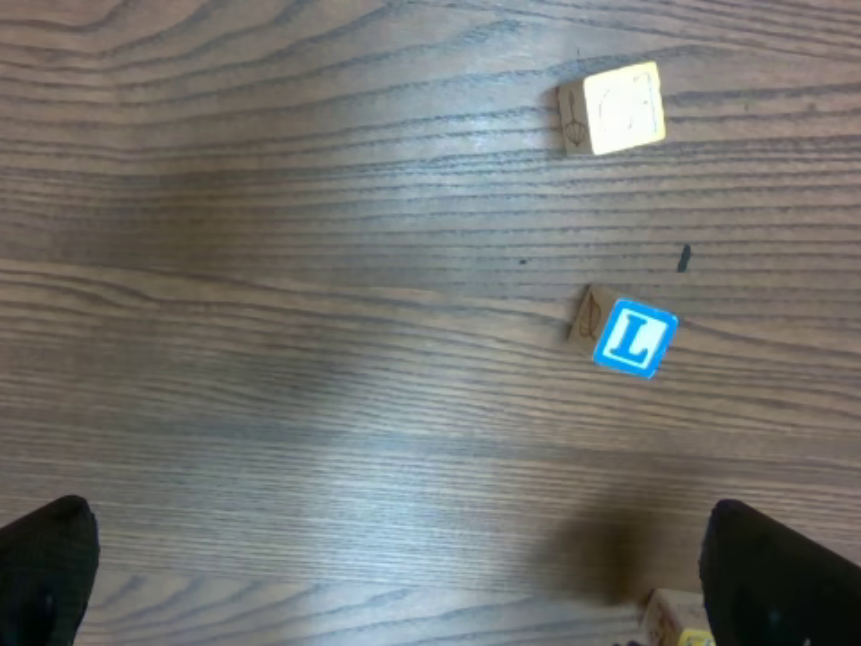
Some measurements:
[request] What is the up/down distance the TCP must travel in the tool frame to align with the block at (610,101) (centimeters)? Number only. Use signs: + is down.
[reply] -5.1
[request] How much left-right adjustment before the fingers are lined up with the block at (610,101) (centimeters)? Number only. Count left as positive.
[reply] -8.5
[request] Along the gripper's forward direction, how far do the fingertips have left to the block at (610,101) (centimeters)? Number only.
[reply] 16.8
